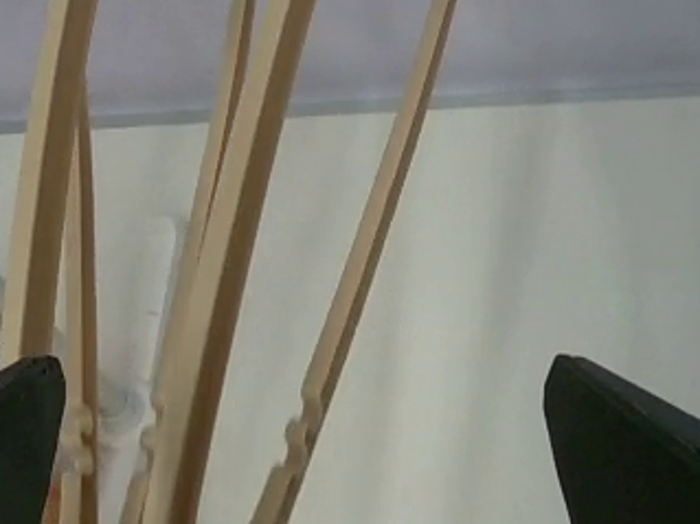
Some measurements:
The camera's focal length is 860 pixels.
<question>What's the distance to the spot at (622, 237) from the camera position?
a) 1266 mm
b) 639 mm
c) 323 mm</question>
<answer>b</answer>
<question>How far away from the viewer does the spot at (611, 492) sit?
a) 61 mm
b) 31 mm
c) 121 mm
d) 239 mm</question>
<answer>c</answer>
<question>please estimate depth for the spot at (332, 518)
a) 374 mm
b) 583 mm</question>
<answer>b</answer>
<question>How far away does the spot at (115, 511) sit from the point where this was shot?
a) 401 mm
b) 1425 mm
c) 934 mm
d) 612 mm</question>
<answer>d</answer>
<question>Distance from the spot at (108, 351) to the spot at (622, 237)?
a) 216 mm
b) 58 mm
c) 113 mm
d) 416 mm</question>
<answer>d</answer>
